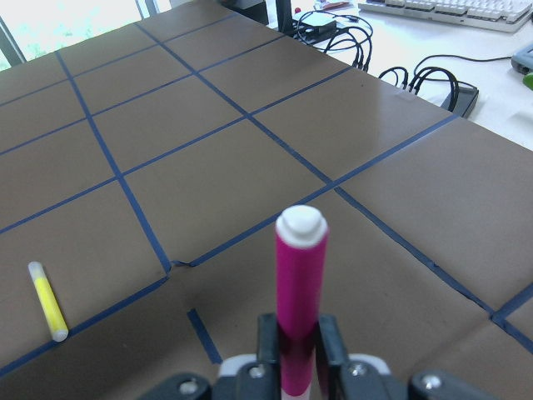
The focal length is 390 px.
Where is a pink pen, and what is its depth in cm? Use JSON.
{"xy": [302, 231], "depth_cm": 10.6}
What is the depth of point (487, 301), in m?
0.357
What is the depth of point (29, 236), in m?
0.532
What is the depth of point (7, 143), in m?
0.744
